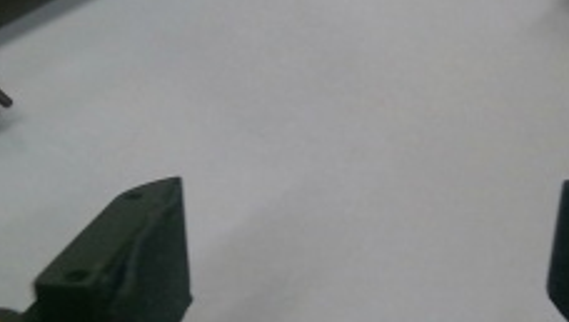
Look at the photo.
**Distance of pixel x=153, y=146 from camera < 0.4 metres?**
Yes

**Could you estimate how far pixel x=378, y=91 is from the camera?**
0.23 metres

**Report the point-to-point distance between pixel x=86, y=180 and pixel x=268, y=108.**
0.07 metres

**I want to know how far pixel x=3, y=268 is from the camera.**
0.14 metres

